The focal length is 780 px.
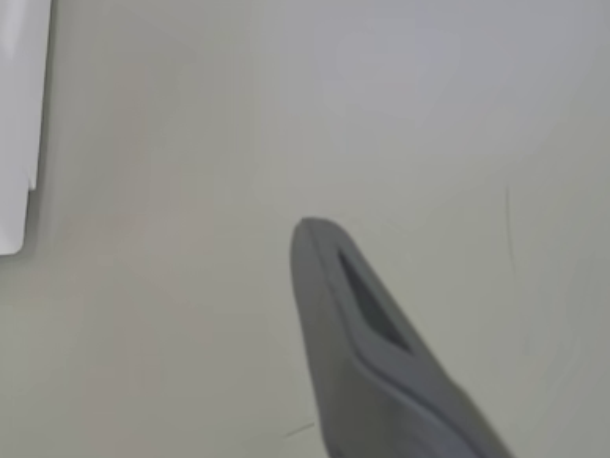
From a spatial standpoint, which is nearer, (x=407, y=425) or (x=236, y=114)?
(x=407, y=425)

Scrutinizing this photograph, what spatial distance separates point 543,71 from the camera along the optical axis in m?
0.436

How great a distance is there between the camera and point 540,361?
37.3cm

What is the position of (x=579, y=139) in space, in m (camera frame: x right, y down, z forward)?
(0.132, -0.046, 0.418)

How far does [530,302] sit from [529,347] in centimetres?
2.0

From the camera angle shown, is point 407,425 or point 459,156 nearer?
point 407,425

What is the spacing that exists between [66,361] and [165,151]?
124 mm

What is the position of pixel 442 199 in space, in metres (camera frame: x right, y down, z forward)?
(0.065, -0.016, 0.406)

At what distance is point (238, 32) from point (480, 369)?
223mm

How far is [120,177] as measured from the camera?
41.4cm

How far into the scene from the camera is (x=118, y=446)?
13.99 inches

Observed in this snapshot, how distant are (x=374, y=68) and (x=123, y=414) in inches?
8.92

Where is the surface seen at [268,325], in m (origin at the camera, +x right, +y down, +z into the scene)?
(-0.018, 0.044, 0.380)

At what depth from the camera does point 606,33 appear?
1.461 ft

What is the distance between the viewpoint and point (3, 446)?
1.162 ft

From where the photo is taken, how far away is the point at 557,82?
433 millimetres

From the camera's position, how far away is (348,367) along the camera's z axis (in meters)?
0.085

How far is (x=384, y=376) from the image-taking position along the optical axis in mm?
82

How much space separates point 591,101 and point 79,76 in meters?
0.276

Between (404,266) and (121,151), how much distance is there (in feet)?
0.521
